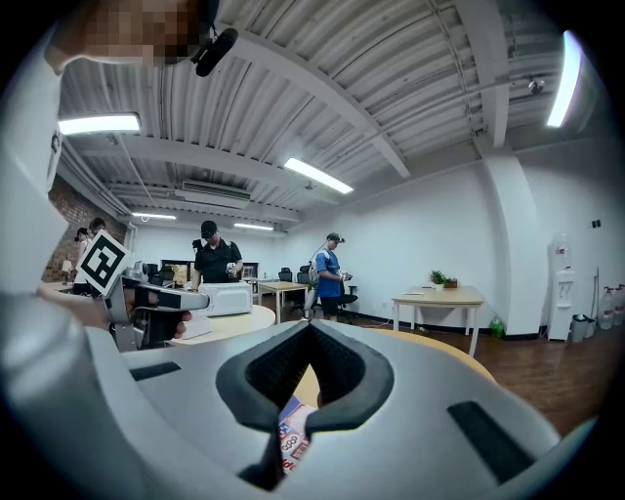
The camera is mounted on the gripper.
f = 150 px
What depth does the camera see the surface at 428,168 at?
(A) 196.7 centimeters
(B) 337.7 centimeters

A

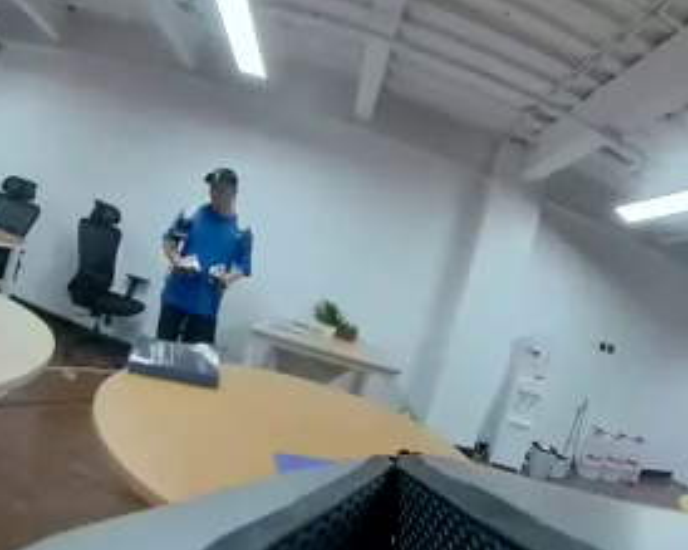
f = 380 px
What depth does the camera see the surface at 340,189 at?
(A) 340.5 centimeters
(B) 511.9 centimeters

A

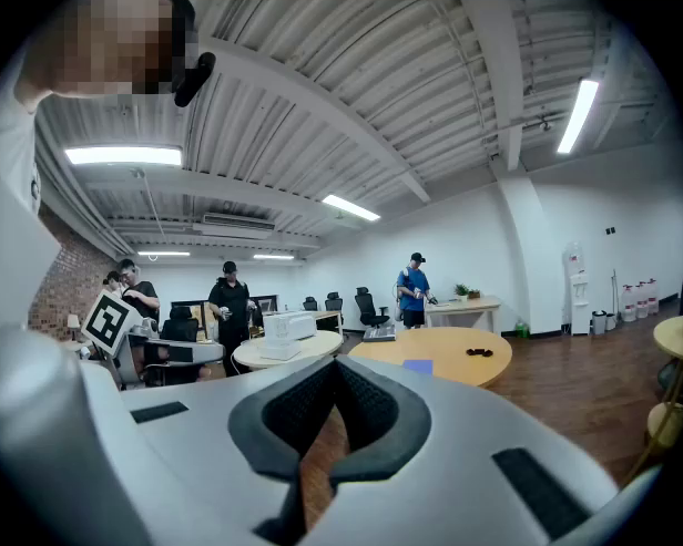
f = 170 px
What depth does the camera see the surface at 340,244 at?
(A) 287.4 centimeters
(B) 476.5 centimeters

B

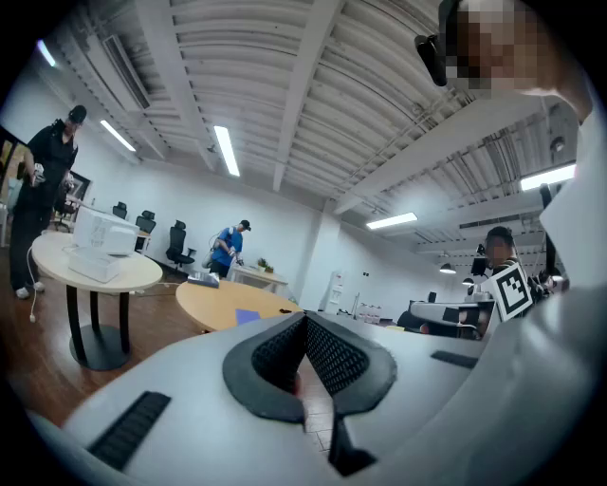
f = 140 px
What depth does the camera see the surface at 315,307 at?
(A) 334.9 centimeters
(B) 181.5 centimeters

A

